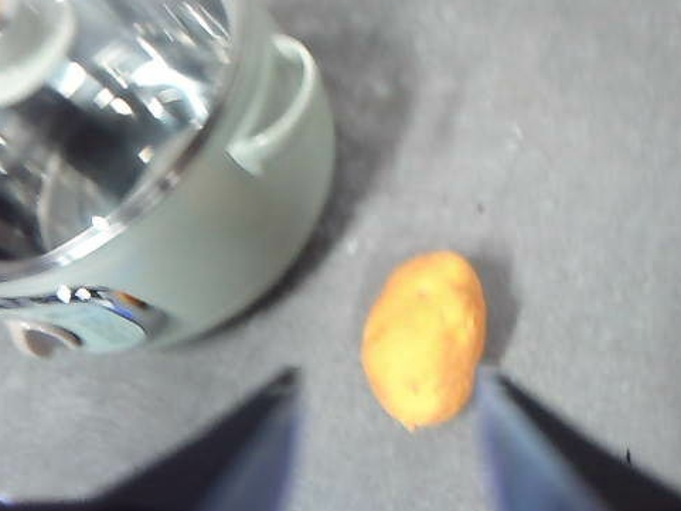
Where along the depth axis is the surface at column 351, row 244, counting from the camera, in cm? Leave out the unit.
42.1
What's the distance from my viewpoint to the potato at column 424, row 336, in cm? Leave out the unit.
31.7
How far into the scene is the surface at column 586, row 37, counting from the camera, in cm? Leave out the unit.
41.1
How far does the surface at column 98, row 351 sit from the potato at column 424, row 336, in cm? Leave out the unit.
19.7
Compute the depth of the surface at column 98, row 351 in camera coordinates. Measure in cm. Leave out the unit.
38.9
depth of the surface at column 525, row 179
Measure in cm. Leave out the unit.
38.9
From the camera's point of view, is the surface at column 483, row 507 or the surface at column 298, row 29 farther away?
surface at column 298, row 29
